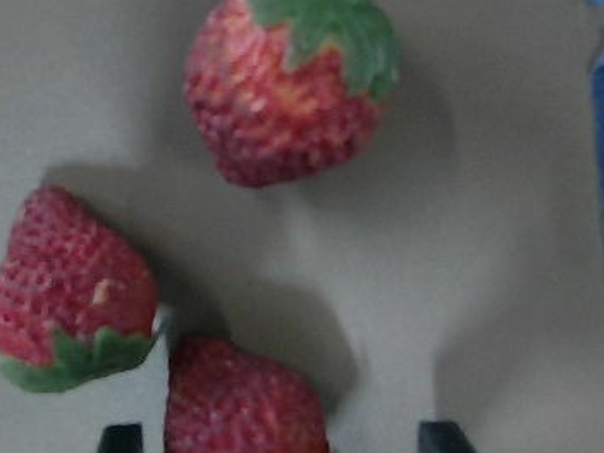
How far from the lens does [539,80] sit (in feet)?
0.453

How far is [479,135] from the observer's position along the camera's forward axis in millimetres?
142

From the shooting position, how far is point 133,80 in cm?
14.2

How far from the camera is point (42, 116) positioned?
145 mm

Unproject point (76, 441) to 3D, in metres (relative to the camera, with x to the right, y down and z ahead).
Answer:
(-0.049, 0.047, 0.172)

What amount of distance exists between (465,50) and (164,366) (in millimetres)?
85

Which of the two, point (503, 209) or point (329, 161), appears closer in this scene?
point (329, 161)

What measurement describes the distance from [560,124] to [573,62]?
0.035 ft

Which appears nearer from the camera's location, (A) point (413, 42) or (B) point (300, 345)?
(A) point (413, 42)

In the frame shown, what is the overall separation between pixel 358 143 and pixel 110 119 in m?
0.050

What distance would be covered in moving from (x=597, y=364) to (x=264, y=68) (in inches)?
3.48

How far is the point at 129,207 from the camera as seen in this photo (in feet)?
0.496

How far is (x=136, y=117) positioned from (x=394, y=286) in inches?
2.27

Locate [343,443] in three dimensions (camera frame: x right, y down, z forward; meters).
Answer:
(0.008, 0.044, 0.168)

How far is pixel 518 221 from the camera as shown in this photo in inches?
5.80

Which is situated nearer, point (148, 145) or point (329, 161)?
point (329, 161)

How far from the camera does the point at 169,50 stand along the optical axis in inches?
5.49

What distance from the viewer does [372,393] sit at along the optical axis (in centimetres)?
16.3

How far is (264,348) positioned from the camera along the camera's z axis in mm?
161

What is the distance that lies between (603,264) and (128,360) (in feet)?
0.282

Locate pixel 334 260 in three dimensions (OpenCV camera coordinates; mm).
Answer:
(6, 6, 153)
